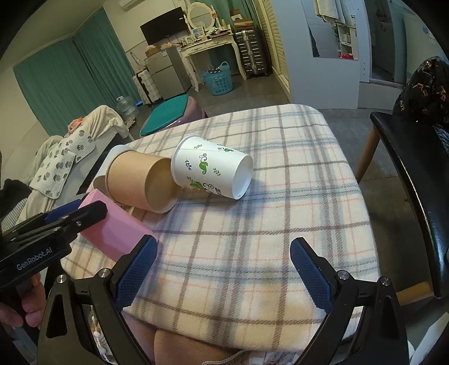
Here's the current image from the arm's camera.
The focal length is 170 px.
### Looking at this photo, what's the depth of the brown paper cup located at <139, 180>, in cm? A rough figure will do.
That's 18 cm.

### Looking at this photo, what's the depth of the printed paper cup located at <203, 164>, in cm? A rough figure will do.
That's 18 cm.

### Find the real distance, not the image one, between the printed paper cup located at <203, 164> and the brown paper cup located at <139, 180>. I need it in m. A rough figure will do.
approx 0.08 m

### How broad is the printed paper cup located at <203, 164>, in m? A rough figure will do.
Close to 0.05 m.

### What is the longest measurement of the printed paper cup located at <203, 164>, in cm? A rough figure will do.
I make the printed paper cup located at <203, 164> about 10 cm.

